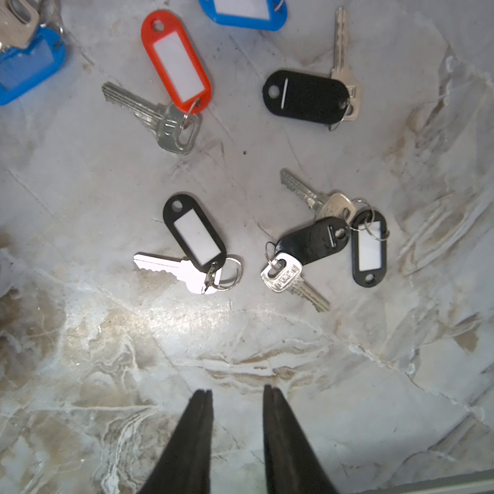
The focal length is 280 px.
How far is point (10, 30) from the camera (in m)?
0.136
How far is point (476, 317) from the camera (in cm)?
20.2
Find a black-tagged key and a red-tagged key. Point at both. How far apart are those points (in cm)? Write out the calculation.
Black-tagged key: pixel (303, 96), depth ≈ 15.2 cm
Red-tagged key: pixel (166, 42), depth ≈ 14.2 cm
Difference in the image plane ≈ 7.5 cm
Depth difference = 15.2 − 14.2 = 1.0 cm
Total distance = √(difference in the image plane² + depth difference²) = √(7.5² + 1.0²) = 7.6 cm
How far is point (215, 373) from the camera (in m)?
0.190
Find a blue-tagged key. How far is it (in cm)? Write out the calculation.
Location: (20, 69)
Opposite edges: (9, 49), (35, 85)
Size in the image = √((35 − 9)² + (85 − 49)²) = 44 px
True size ≈ 2.1 cm
Distance = focal length × true size ÷ size in the image = 280 × 2.1 ÷ 44 = 13.4 cm
